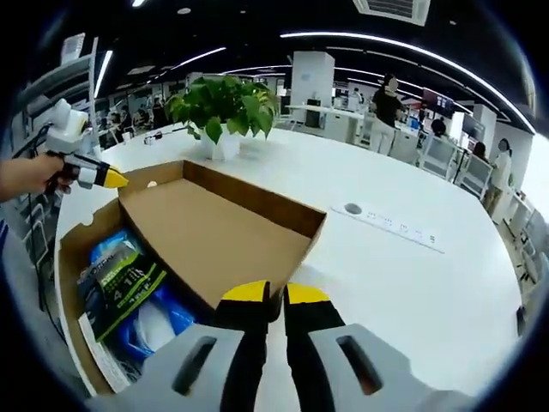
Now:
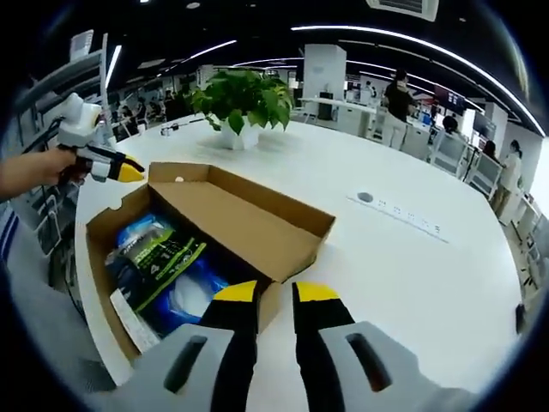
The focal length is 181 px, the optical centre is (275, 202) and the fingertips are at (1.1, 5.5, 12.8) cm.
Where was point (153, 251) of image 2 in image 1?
[118, 274]
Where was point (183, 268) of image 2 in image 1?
[143, 298]
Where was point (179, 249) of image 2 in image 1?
[141, 275]
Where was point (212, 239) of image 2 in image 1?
[170, 268]
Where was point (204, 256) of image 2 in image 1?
[163, 286]
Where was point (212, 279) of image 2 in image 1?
[172, 309]
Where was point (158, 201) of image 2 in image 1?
[127, 217]
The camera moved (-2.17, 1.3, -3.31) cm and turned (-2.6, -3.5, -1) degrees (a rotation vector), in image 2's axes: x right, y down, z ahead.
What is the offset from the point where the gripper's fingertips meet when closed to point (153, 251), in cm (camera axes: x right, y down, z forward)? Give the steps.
Same point in image 1: (118, 274)
Lens distortion: too large to triangulate
Estimated depth ≈ 19.1 cm
Right of the camera ≈ -16.0 cm
Down from the camera ≈ 6.3 cm
Offset = (right, down, depth) - fingertips = (-16.0, 6.3, 19.1) - (1.1, 5.5, 12.8) = (-17.1, 0.8, 6.3) cm
Between the fingers? no
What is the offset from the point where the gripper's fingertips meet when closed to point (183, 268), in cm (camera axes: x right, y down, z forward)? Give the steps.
Same point in image 1: (143, 298)
Lens distortion: too large to triangulate
Estimated depth ≈ 16.5 cm
Right of the camera ≈ -9.8 cm
Down from the camera ≈ 7.0 cm
Offset = (right, down, depth) - fingertips = (-9.8, 7.0, 16.5) - (1.1, 5.5, 12.8) = (-10.9, 1.5, 3.7) cm
Between the fingers? no
